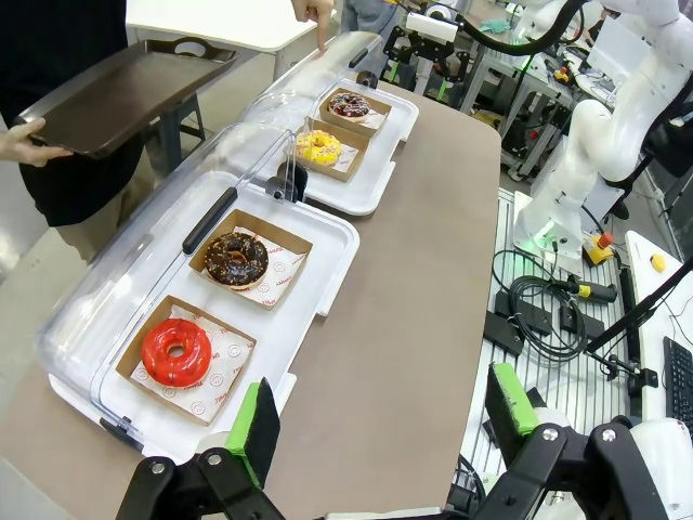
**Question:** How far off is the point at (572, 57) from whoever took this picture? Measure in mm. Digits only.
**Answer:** 2104

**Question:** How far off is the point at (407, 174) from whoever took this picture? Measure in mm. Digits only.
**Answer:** 799

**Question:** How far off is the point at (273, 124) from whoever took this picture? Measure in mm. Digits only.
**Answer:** 525

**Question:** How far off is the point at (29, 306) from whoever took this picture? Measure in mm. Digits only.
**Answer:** 1283

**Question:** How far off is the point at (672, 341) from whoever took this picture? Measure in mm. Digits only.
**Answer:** 756

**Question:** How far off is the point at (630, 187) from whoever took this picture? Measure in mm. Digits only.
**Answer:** 1851

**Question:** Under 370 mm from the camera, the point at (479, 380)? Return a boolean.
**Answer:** False

